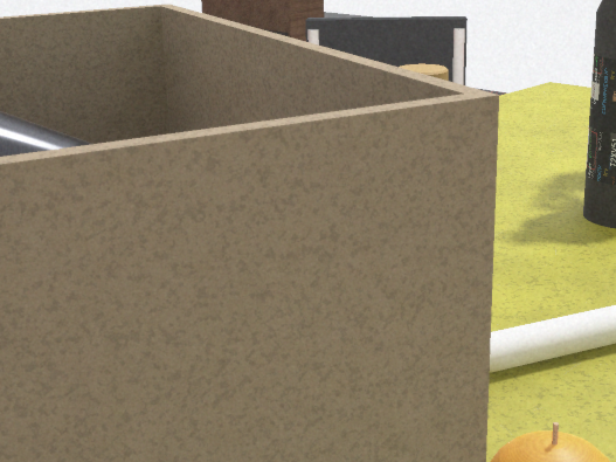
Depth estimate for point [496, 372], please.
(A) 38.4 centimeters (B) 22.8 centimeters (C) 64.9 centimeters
(C)

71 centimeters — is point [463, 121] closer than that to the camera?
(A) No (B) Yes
(B)

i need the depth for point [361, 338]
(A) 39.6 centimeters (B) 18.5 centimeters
(A)

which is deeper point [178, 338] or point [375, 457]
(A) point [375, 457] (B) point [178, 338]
(A)

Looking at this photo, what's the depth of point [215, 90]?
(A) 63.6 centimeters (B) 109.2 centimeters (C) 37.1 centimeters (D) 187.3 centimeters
(A)

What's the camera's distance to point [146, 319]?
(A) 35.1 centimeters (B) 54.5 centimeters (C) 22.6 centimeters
(A)

